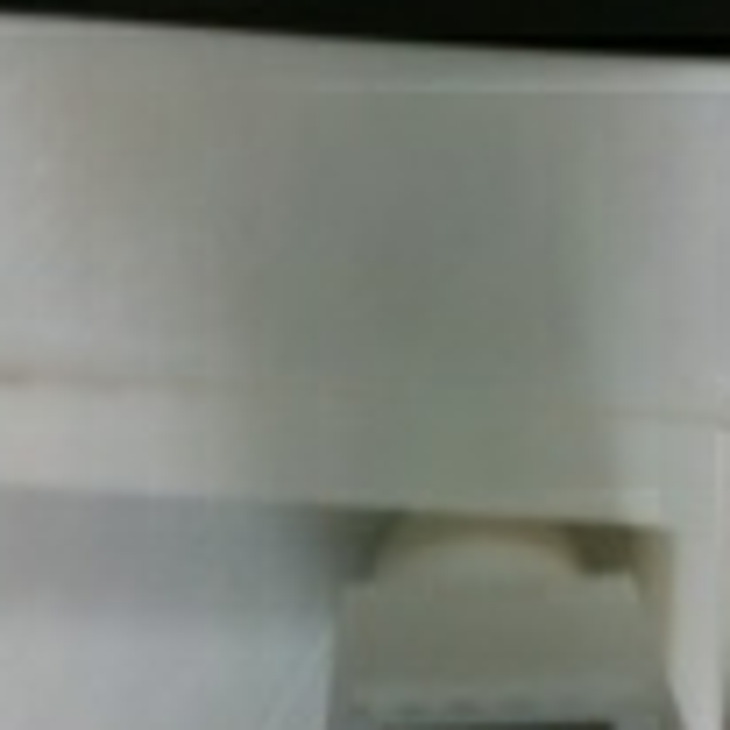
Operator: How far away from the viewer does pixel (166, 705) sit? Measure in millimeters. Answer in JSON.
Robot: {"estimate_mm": 146}
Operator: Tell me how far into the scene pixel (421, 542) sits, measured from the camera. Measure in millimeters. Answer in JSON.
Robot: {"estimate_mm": 127}
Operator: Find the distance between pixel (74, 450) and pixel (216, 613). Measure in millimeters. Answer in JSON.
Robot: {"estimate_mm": 31}
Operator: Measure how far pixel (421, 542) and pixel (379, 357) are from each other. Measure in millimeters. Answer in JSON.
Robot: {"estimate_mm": 17}
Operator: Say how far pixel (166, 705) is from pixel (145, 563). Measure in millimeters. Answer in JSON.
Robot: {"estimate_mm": 11}
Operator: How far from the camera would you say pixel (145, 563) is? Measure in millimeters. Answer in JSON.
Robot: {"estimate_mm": 145}
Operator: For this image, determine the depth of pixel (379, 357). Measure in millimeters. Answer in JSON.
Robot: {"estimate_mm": 116}
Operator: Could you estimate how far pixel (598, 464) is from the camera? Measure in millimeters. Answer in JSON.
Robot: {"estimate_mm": 116}
